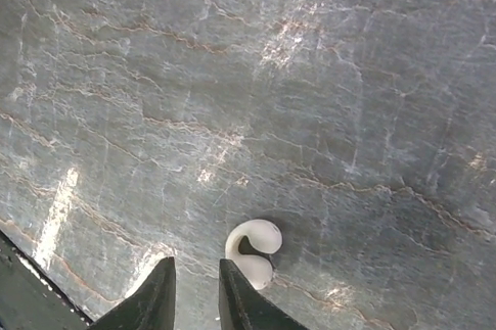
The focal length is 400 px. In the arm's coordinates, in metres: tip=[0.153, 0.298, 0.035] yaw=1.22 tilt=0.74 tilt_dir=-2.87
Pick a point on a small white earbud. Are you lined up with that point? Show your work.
Small white earbud: at (262, 232)
Going straight down, the gripper lands at: (225, 246)
Gap right in the image ≈ 0.019 m
Gap up in the image ≈ 0.011 m
Image right, in the arm's axes = (cos(yaw), sin(yaw)) = (cos(1.22), sin(1.22)) = (0.344, 0.939)
Image up, in the arm's axes = (-sin(yaw), cos(yaw)) = (-0.939, 0.344)
Move = gap right · image right + gap up · image up = 0.019 · (0.344, 0.939) + 0.011 · (-0.939, 0.344) = (-0.004, 0.022) m
Target = tip + move = (0.153, 0.298) + (-0.004, 0.022) = (0.149, 0.320) m
Distance to move = √((-0.004)² + 0.022²) = 0.022 m
Lined up (within 0.02 m)? 0.022 ≥ 0.02, so no
